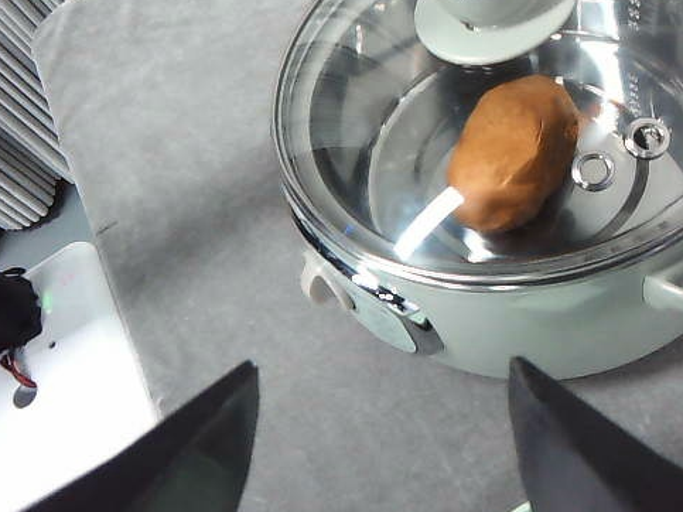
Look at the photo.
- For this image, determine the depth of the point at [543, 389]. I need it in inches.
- 4.4 in
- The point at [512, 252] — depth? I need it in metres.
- 0.351 m
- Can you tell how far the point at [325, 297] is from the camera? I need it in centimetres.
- 33.1 cm
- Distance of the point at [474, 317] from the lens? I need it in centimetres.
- 26.8 cm
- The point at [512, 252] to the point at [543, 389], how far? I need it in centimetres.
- 24.9 cm
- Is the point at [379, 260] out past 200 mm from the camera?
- Yes
